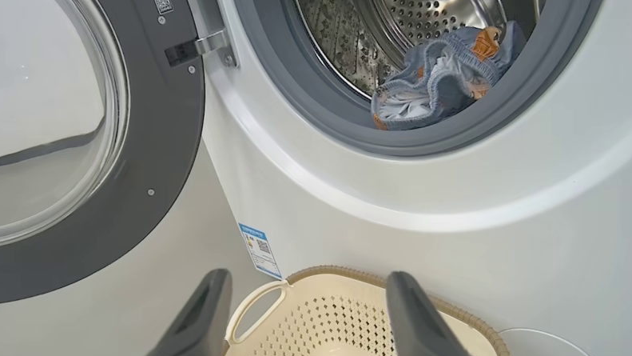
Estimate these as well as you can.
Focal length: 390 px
Tell me which of the drum at column 425, row 2 and pixel column 627, row 258 is more distant from the lens.
A. pixel column 627, row 258
B. the drum at column 425, row 2
B.
How far are the drum at column 425, row 2 and pixel column 287, row 6 from each other?
A. 6.3cm
B. 3.2cm
C. 12.5cm
D. 24.7cm
D.
What distance separates pixel column 486, row 331 from the camera?
A. 22.0cm
B. 37.0cm
C. 62.2cm
D. 104.8cm
B.
Depth reading at pixel column 220, row 42?
A. 43.7cm
B. 18.7cm
C. 28.6cm
A.
